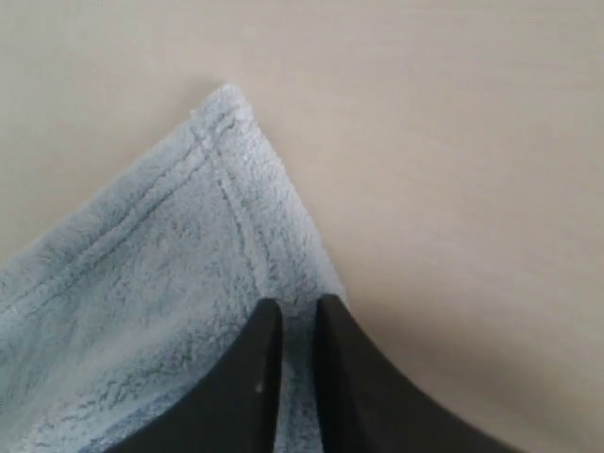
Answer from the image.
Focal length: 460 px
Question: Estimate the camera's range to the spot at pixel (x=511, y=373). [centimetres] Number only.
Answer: 11.2

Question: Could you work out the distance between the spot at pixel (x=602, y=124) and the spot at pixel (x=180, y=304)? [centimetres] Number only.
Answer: 12.6

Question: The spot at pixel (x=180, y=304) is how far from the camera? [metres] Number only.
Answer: 0.148

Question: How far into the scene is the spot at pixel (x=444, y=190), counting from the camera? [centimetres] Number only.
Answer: 12.9

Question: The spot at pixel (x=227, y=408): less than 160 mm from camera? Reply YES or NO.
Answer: YES

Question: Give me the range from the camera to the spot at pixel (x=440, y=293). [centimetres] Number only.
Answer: 12.4

